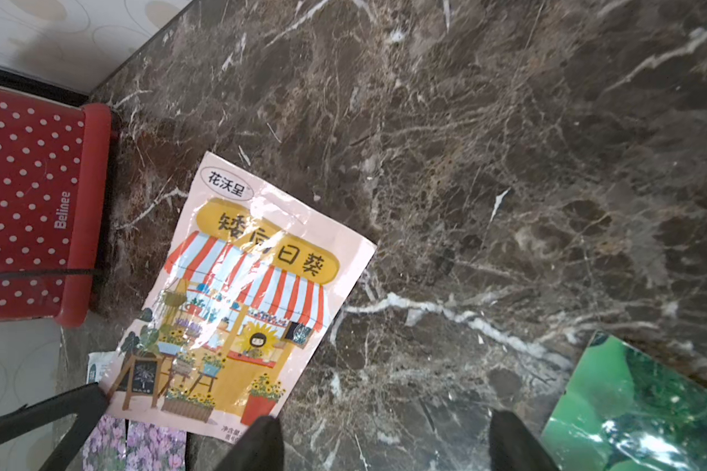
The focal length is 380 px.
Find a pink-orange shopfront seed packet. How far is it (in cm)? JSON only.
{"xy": [264, 265], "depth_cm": 22.8}
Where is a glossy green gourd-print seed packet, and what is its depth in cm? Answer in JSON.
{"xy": [658, 451], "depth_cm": 14.6}
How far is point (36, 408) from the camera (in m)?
0.212
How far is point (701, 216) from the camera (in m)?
0.149
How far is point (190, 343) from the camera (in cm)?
23.5
